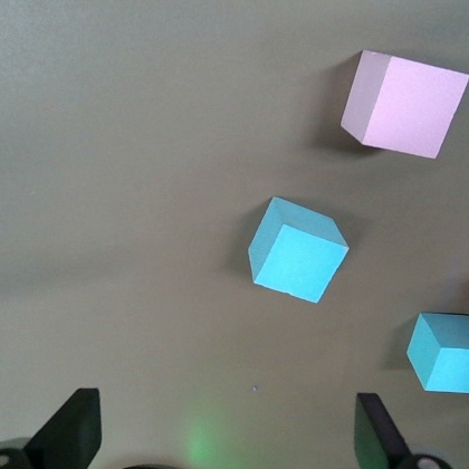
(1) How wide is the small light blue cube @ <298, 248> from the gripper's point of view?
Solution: 8.0 cm
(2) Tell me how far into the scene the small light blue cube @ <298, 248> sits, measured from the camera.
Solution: 35.0 cm
